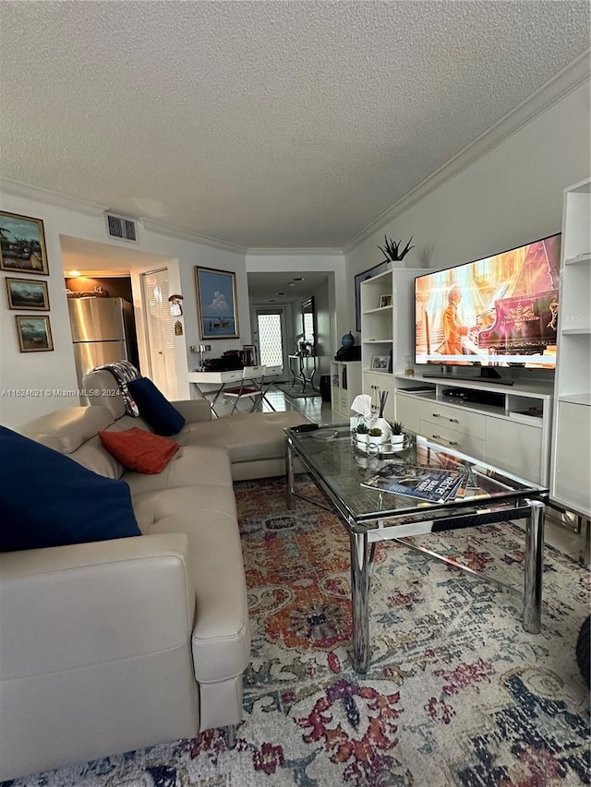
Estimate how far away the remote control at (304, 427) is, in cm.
245.7
